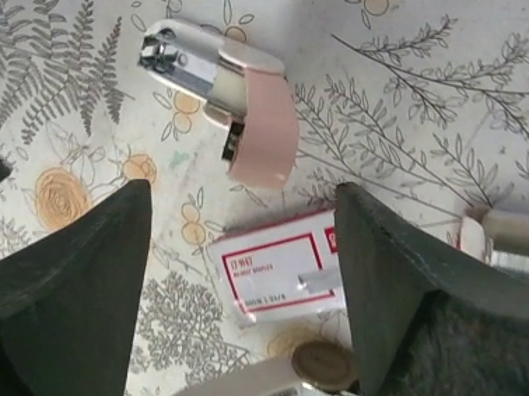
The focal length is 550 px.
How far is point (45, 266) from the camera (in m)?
0.087
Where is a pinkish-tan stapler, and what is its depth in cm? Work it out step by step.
Pixel: (231, 87)
Endpoints: (206, 115), (277, 58)
Span in the image = sqrt((277 - 206)^2 + (115 - 58)^2) = 91 px
Physical span ≈ 3.5 cm
Depth = focal length * physical span / span in the image = 550 * 3.5 / 91 = 21.2 cm
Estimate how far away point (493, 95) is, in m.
0.184
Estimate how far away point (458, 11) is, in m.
0.184
